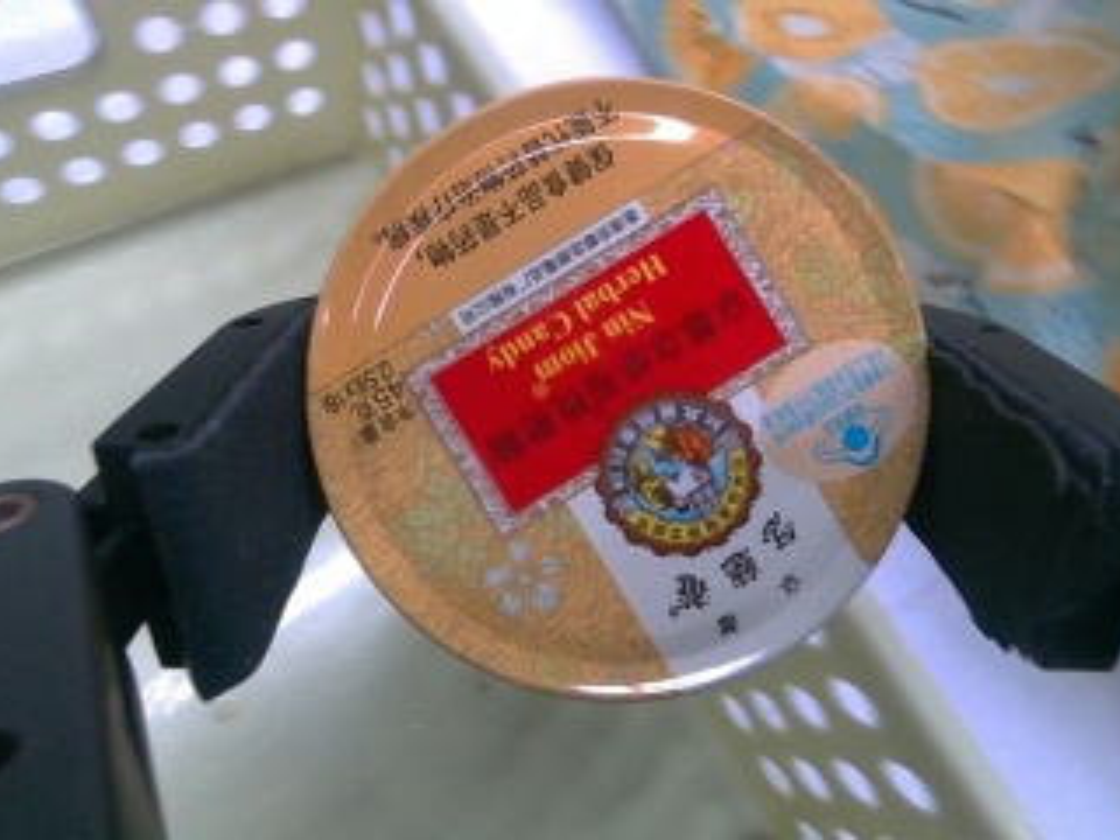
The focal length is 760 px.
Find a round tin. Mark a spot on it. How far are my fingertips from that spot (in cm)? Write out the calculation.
Where the fingertips would meet: pixel (590, 387), depth ≈ 10.8 cm
Round tin: pixel (621, 372), depth ≈ 7.8 cm
Forward = object depth - fingertip depth = 7.8 - 10.8 = -3.0 cm
Right of the fingertips ≈ 0.2 cm
Down from the fingertips ≈ 0.0 cm
Distance = sqrt(forward^2 + right^2 + down^2) = sqrt((-3.0)^2 + 0.2^2 + 0.0^2) = 3.0 cm
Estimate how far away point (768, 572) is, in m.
0.078
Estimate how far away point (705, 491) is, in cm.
7.8
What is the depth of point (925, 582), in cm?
21.1
